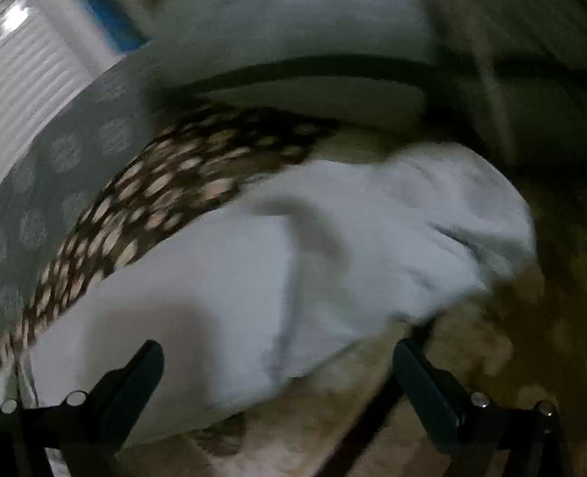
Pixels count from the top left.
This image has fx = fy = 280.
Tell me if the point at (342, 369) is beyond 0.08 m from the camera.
yes
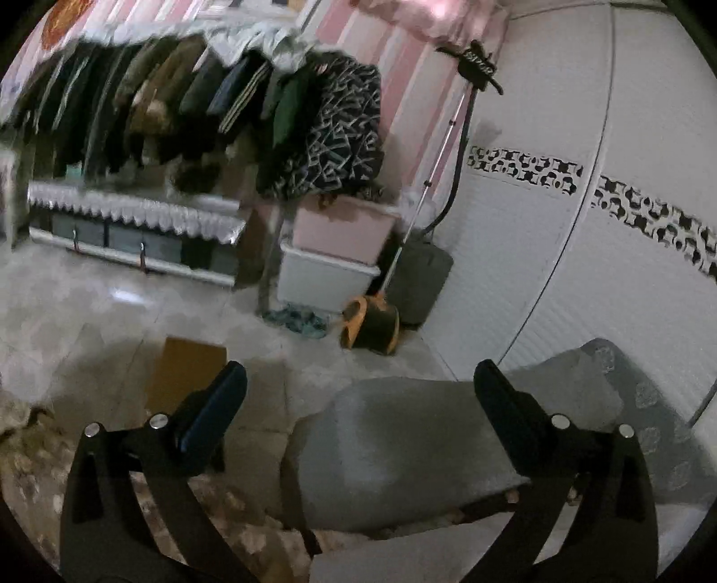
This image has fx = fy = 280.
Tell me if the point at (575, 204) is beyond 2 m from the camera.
no
